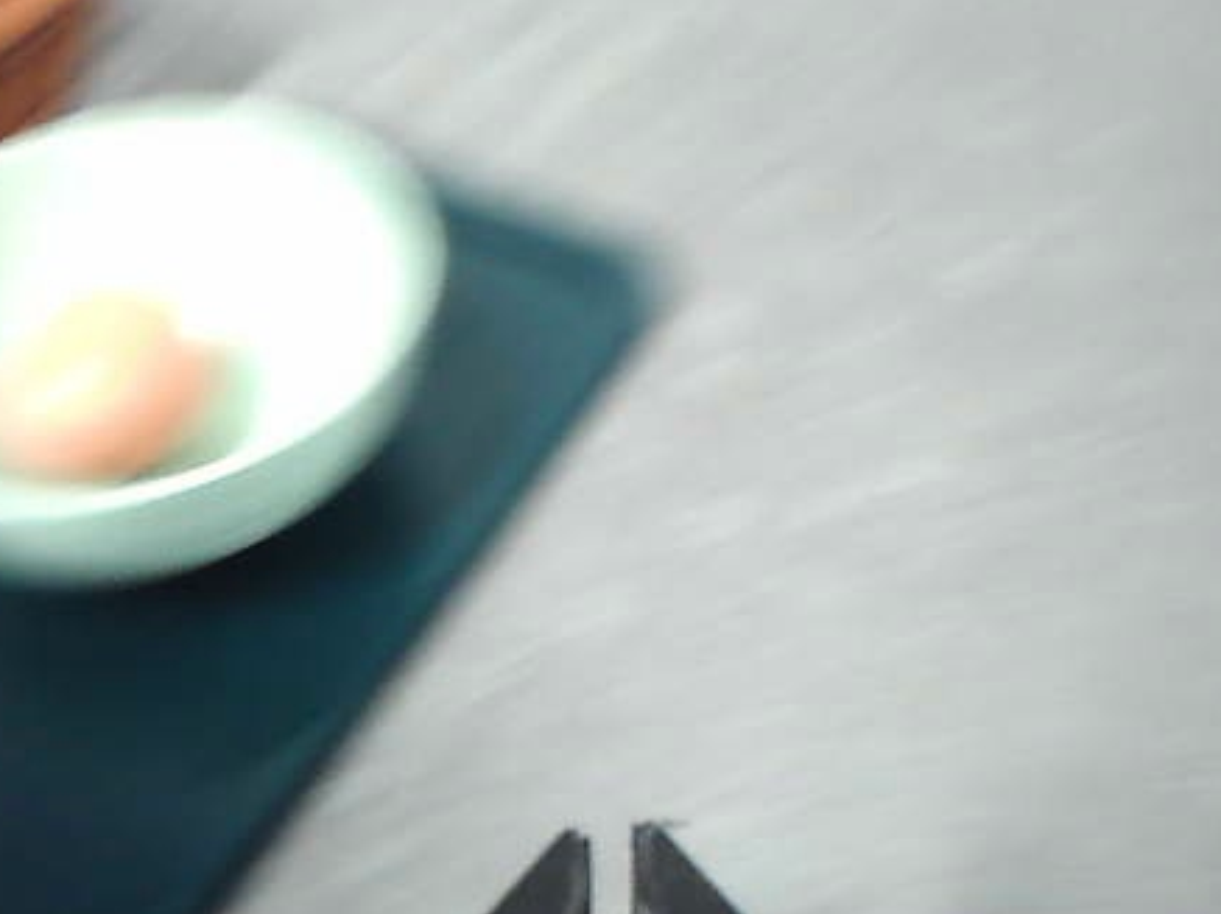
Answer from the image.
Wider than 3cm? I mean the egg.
yes

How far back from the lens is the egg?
It's about 30.4cm away.

